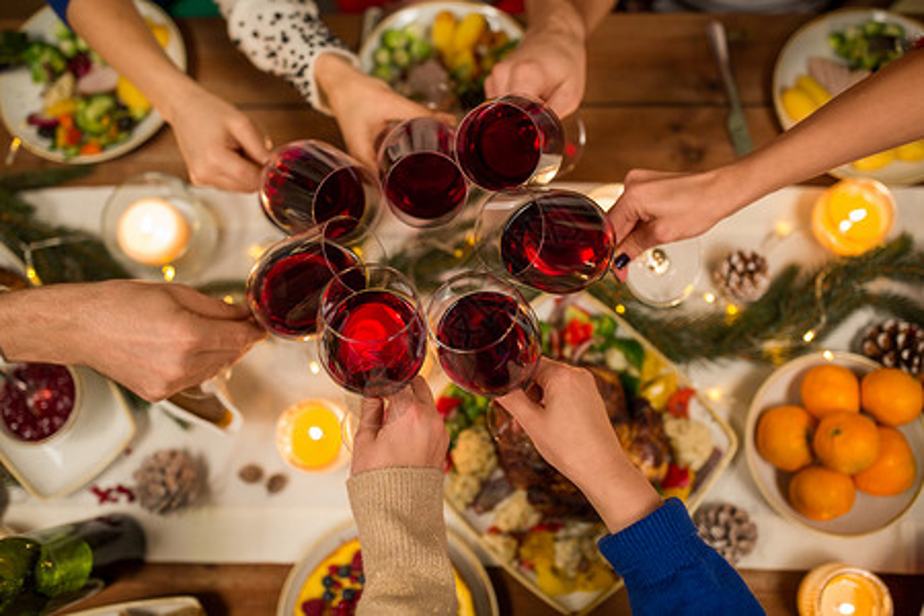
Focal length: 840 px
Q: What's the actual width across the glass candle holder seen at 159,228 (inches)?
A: 4.5
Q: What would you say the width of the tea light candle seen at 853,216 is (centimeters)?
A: 8.0
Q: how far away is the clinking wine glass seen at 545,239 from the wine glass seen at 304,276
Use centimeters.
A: 19.4
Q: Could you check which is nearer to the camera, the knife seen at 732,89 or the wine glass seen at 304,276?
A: wine glass
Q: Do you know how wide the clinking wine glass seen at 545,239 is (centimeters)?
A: 8.0
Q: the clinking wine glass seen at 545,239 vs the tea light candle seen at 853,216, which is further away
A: tea light candle
